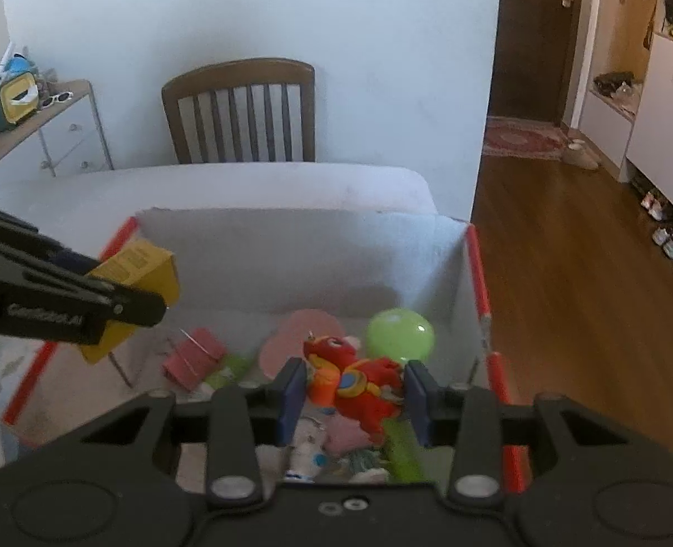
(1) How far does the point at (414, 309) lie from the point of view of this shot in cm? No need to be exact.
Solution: approximately 36 cm
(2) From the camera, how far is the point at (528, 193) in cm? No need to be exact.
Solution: approximately 195 cm
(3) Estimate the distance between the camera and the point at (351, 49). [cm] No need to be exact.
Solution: approximately 107 cm
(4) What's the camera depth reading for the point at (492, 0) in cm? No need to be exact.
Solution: approximately 92 cm
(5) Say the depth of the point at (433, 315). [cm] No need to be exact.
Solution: approximately 36 cm
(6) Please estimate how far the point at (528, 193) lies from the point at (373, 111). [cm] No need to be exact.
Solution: approximately 116 cm
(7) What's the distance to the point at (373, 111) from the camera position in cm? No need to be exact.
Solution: approximately 119 cm
